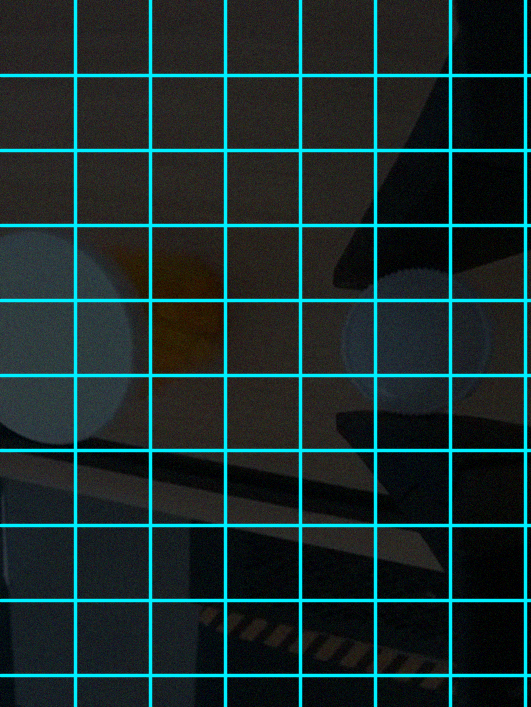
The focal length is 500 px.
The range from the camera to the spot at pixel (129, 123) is 159 millimeters.
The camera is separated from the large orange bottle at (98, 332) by 98 millimeters.
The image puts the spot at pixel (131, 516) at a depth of 1231 millimeters.
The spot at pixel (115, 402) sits 100 millimeters from the camera.
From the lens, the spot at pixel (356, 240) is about 94 millimeters away.
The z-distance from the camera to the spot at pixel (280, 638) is 1165 millimeters.
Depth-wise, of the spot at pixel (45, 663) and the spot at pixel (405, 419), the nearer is the spot at pixel (405, 419).
